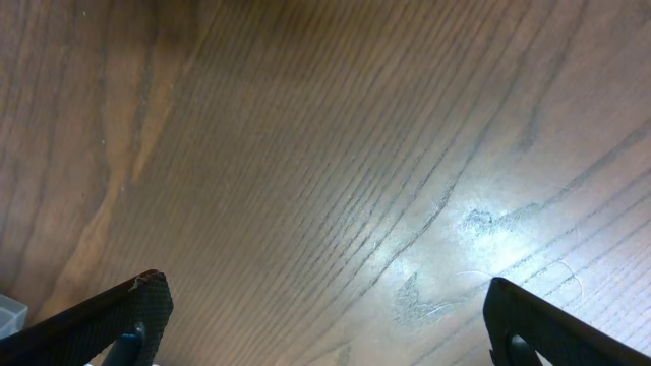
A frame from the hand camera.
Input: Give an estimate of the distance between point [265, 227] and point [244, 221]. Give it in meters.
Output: About 0.014 m.
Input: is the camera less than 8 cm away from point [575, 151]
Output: No
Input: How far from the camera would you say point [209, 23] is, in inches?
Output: 6.7 in from the camera.
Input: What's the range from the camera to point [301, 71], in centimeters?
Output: 17.6 cm.
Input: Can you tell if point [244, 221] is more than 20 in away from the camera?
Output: No
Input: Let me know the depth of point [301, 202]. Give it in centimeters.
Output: It's roughly 20.2 cm from the lens.
